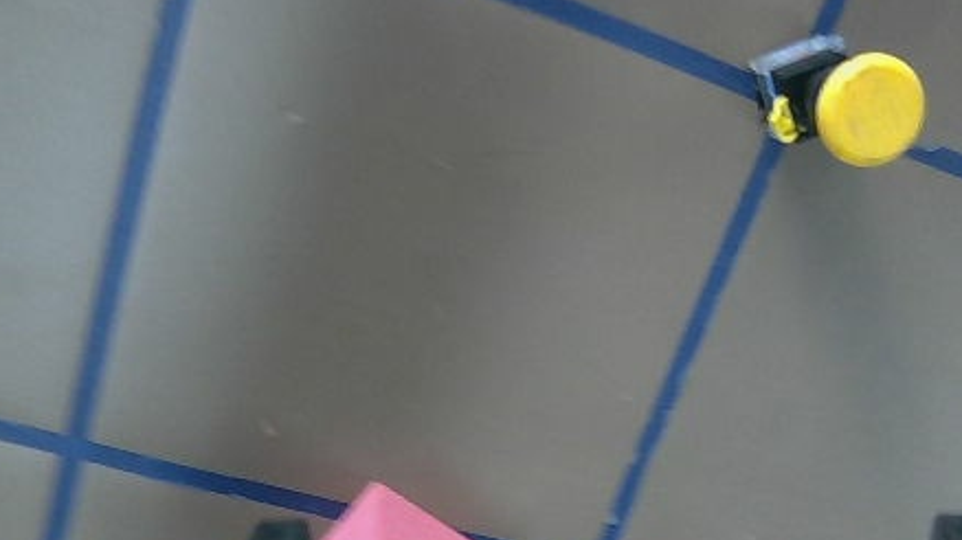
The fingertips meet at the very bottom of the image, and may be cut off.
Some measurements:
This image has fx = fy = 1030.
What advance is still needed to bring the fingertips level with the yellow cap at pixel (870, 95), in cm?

20.8 cm in the pointing direction.

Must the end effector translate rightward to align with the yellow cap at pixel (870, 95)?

yes

